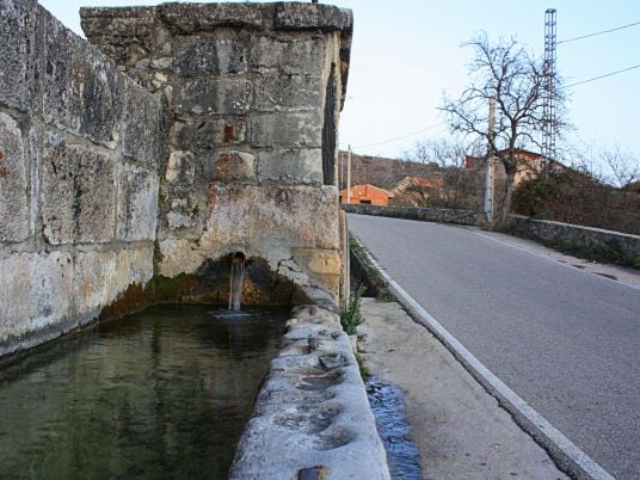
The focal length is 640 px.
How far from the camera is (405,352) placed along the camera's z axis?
591 centimetres

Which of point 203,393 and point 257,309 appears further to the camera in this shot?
point 257,309

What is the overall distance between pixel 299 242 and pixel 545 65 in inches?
840

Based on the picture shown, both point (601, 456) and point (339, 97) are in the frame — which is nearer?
point (601, 456)

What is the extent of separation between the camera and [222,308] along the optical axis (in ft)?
15.2

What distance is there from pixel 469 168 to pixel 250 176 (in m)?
32.8

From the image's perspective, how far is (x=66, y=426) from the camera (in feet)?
6.79

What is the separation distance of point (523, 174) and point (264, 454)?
2458 centimetres

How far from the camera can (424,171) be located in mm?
40917

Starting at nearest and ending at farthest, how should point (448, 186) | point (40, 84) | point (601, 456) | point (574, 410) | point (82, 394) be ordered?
1. point (82, 394)
2. point (40, 84)
3. point (601, 456)
4. point (574, 410)
5. point (448, 186)

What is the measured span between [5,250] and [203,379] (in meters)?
0.98

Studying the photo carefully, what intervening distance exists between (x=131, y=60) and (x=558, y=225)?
1596cm

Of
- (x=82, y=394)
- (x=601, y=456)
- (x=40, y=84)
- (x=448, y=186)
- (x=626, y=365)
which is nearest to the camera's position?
(x=82, y=394)

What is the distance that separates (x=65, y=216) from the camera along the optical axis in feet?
10.4

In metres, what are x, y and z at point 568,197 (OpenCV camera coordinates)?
(8.20, -1.40, 21.20)

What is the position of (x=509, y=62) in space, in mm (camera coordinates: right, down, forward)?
(6862, -6432, 23309)

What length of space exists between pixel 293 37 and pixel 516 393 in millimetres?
3116

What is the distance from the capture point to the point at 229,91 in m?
4.74

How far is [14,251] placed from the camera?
2682 millimetres

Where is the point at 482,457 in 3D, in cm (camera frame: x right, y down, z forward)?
(86, 115, 339)

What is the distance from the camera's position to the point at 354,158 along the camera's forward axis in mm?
74255

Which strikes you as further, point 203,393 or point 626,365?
point 626,365

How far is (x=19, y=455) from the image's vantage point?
182cm
